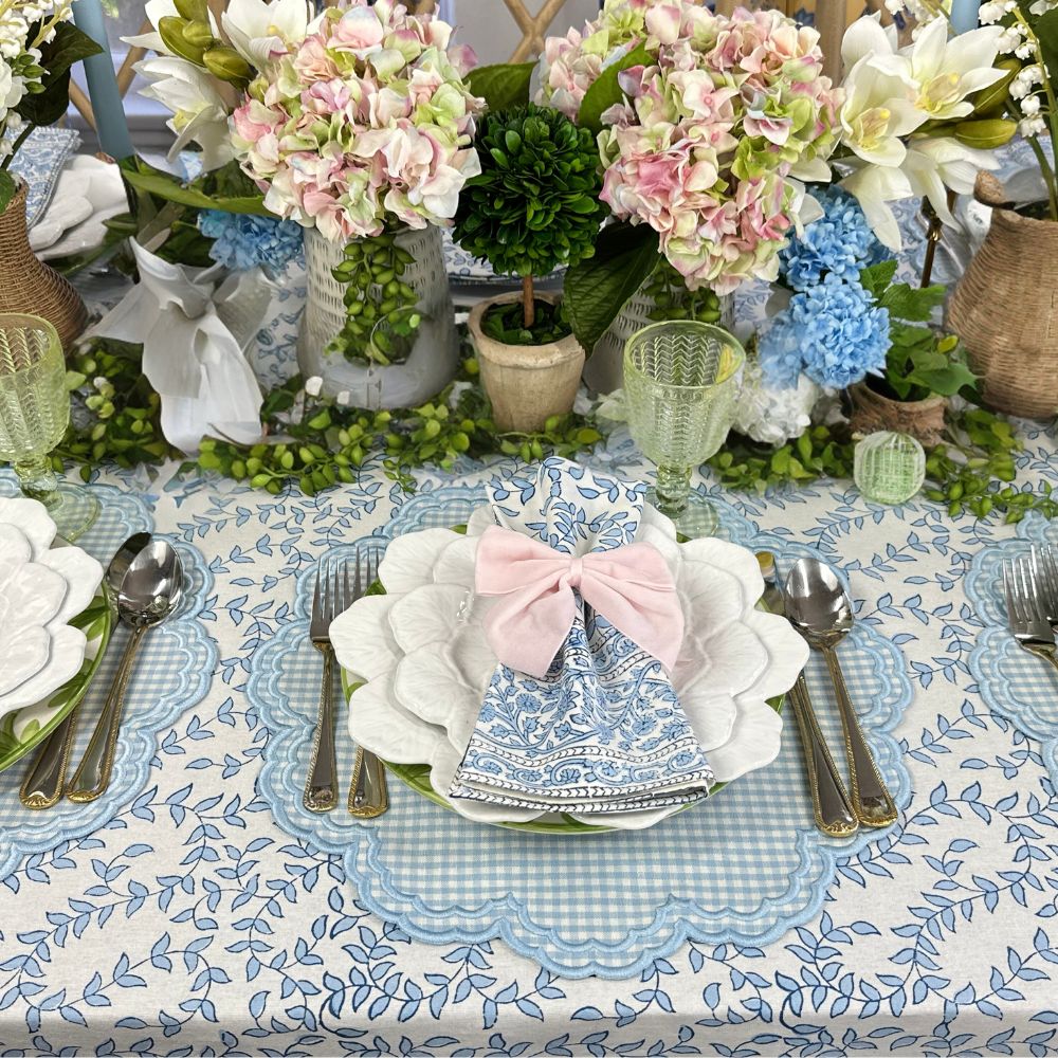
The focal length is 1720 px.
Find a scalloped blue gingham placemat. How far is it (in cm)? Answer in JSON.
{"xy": [581, 878], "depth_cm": 98.6}
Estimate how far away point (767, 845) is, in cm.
100.3
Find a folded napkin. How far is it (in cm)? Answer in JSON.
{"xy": [580, 655], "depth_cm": 102.8}
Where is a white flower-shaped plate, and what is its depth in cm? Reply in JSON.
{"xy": [454, 667], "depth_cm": 104.8}
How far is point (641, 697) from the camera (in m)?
1.013
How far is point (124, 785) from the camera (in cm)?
104.2
